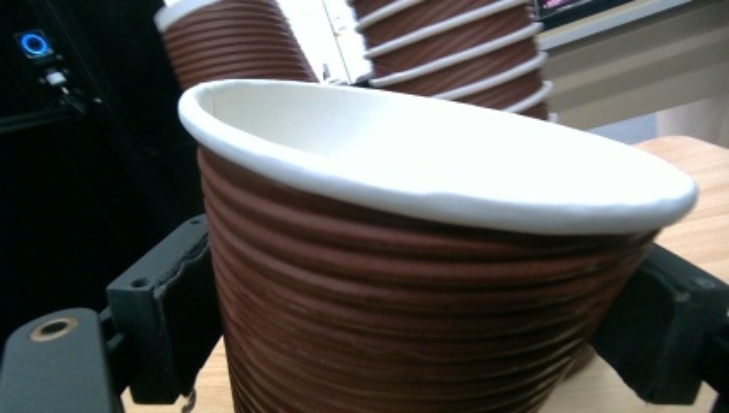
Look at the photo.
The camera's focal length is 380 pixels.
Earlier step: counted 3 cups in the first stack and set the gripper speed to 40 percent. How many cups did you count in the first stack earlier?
3 cups
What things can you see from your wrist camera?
I can see brown ribbed paper cups with white rims, black gripper fingers, a light wooden surface and a glowing blue ring.
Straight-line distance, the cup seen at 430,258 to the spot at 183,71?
approximately 18.5 centimeters
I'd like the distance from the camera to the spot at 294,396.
approximately 6.1 centimeters
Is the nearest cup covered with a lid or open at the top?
Open at the top
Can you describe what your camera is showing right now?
A brown ribbed paper cup with a white rim is between my two black gripper fingers, close to the camera. Behind it are more brown cups with white rims, including a stack, and a light wooden surface is visible. The left side of the background is dark, with a small glowing blue ring.
